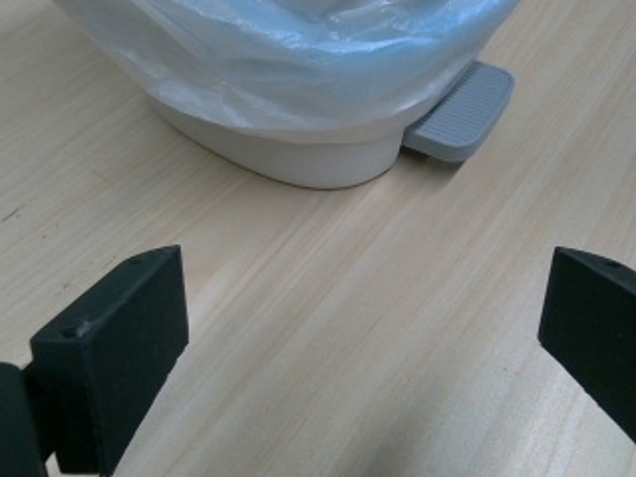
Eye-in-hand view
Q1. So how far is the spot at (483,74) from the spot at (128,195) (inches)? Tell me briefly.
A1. The distance of the spot at (483,74) from the spot at (128,195) is about 7.8 inches.

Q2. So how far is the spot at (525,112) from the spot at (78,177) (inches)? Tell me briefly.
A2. The distance of the spot at (525,112) from the spot at (78,177) is about 10.2 inches.

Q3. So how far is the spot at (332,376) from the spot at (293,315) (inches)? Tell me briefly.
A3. The distance of the spot at (332,376) from the spot at (293,315) is about 1.2 inches.

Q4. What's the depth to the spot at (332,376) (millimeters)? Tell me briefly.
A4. The range from the camera to the spot at (332,376) is 173 millimeters.

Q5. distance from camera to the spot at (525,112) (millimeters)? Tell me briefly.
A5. The spot at (525,112) has a depth from the camera of 254 millimeters.

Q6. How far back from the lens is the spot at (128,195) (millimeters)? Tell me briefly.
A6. Seen from the camera, the spot at (128,195) lies at a depth of 227 millimeters.

